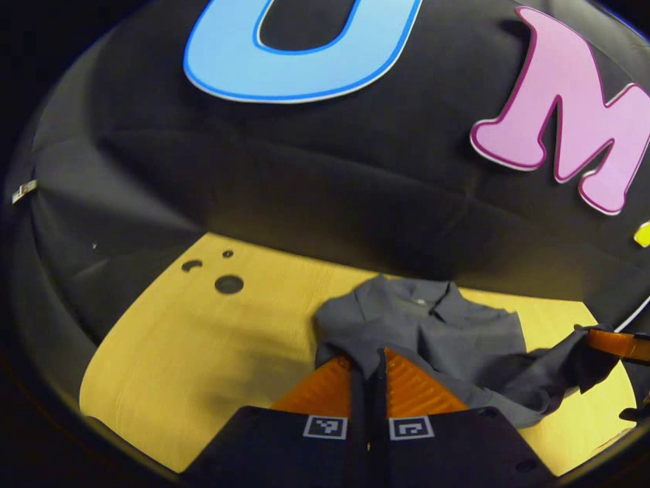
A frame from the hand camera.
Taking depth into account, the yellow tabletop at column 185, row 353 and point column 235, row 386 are 100 mm apart.
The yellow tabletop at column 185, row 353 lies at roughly 295 mm from the camera.
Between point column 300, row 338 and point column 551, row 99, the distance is 518 mm.
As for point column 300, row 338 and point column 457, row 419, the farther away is point column 300, row 338.
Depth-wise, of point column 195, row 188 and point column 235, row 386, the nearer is point column 235, row 386.
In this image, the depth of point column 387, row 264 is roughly 454 mm.
